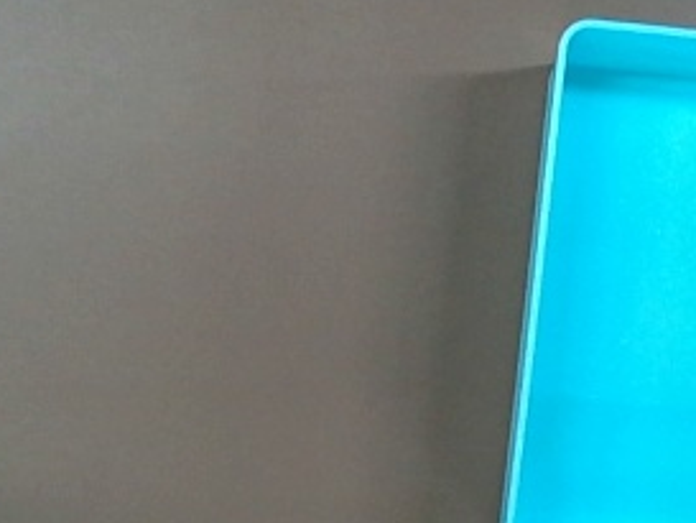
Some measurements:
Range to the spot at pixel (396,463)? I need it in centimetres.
60.3
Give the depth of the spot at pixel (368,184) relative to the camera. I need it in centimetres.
58.8
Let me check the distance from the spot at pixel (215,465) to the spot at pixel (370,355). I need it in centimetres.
11.7
